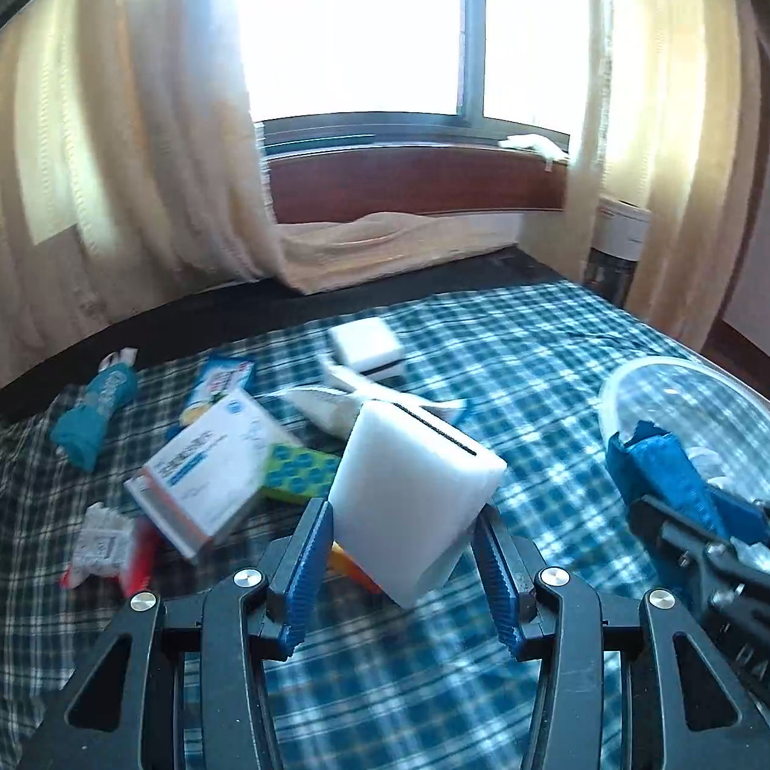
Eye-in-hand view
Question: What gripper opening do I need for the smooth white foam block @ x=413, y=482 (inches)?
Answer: 1.8 inches.

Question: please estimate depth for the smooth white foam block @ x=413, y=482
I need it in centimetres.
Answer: 10.2 centimetres.

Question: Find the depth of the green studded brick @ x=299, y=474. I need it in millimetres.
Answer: 202 millimetres.

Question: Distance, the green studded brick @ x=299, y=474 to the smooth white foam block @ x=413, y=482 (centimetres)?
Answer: 11.8 centimetres.

